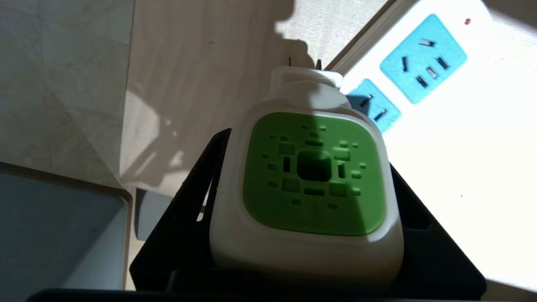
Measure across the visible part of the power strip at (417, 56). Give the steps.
Real size: about 8.6 cm
Edges: (378, 18), (464, 102)
Size in pixels = sqrt((464 - 378)^2 + (102 - 18)^2) = 120 px
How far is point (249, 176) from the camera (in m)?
0.077
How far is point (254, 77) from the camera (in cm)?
21.3
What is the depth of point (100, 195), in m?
1.225
